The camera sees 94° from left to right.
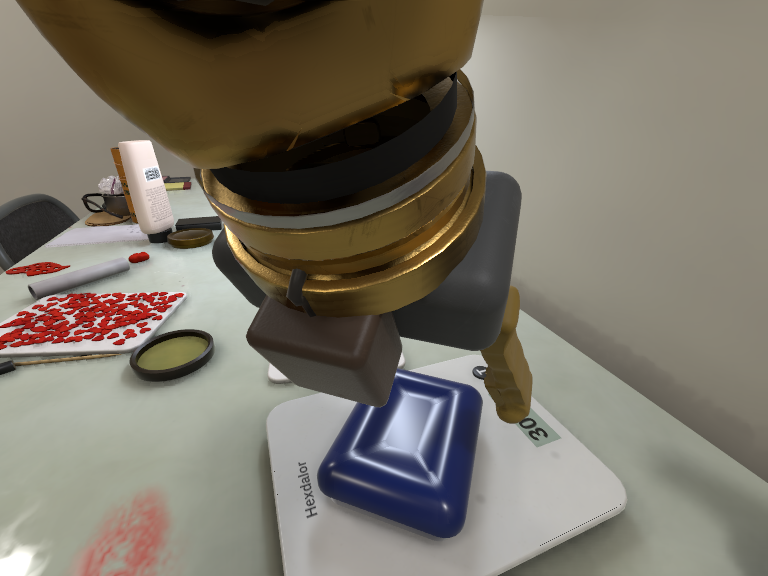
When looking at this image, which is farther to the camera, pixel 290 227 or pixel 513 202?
pixel 513 202

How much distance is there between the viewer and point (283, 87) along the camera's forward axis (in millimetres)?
57

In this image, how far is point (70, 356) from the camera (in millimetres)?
385

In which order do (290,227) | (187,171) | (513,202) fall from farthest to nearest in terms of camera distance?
(187,171), (513,202), (290,227)

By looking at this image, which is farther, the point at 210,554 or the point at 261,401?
the point at 261,401

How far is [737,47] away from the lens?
0.891 ft

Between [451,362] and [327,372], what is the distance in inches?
11.13

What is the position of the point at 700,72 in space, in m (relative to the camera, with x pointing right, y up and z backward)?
(0.262, 0.178, -0.295)

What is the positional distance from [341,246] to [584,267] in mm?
439

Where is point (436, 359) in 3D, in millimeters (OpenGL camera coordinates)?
(57, -77, -386)

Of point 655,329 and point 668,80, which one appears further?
point 655,329

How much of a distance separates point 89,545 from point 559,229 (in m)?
0.52

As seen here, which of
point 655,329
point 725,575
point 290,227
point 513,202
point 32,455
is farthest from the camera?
point 655,329

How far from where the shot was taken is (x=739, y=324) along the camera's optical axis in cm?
29.5

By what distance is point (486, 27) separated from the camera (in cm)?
53.0

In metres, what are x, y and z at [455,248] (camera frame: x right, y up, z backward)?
(0.016, 0.009, -0.079)

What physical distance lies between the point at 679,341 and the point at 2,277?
0.91m

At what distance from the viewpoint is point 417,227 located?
70 millimetres

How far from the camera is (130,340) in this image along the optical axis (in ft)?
1.32

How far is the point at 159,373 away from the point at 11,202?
105.0 centimetres

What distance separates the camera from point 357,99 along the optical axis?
2.39 inches

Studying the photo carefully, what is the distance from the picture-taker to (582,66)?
1.292 feet

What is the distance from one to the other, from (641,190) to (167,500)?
18.98 inches
